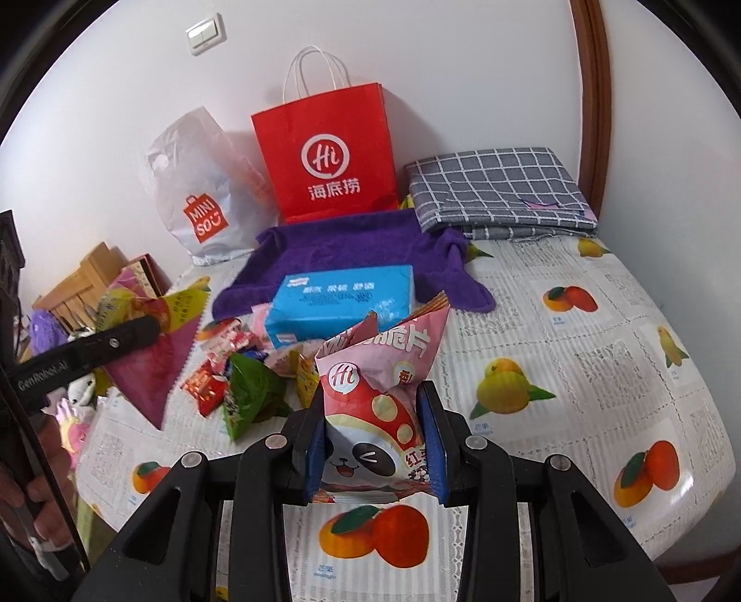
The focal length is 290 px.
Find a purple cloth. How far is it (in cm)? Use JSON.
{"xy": [384, 237], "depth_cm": 48.3}
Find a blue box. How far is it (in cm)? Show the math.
Pixel: (315, 304)
Opposite edges: (269, 313), (413, 291)
Apparent size = sqrt((413 - 269)**2 + (313 - 291)**2) = 146 px
Physical size ~ 15.5 cm
Distance = focal length * physical size / apparent size = 290 * 15.5 / 146 = 30.8 cm
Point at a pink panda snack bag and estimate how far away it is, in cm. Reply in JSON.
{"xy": [371, 373], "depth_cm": 10.2}
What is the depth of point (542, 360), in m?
0.256
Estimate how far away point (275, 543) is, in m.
0.043
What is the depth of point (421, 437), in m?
0.097
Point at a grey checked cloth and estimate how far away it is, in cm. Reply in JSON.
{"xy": [492, 193], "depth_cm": 45.0}
